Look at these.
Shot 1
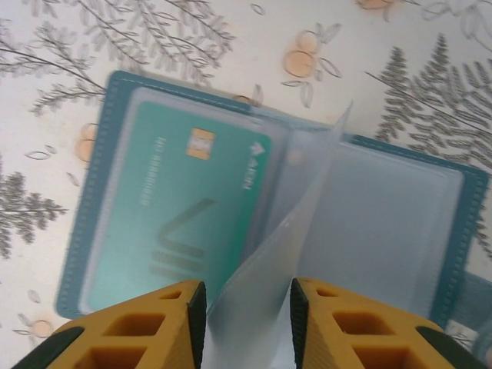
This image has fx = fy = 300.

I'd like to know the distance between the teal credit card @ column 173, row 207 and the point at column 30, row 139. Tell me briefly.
Roughly 7.0 centimetres.
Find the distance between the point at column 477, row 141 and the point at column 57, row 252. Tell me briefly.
approx 18.5 centimetres
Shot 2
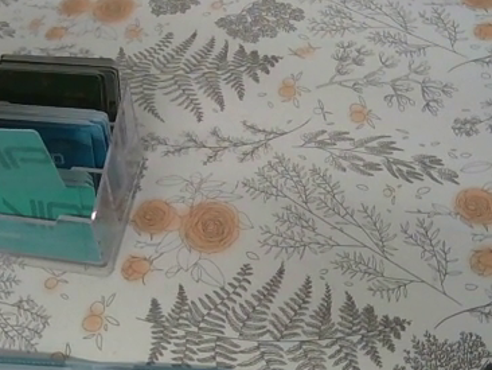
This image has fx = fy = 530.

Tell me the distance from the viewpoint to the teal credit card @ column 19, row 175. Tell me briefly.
Roughly 30.8 centimetres.
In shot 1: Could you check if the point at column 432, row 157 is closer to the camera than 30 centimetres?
Yes.
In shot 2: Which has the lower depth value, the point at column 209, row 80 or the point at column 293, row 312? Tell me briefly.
the point at column 293, row 312
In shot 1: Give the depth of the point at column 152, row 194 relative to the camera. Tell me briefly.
I'd say 12.0 centimetres.
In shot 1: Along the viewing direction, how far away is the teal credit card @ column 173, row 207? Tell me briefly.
The teal credit card @ column 173, row 207 sits about 12.0 centimetres away.
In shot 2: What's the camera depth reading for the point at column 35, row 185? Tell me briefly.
31.7 centimetres.
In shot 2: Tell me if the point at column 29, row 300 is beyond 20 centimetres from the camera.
Yes.
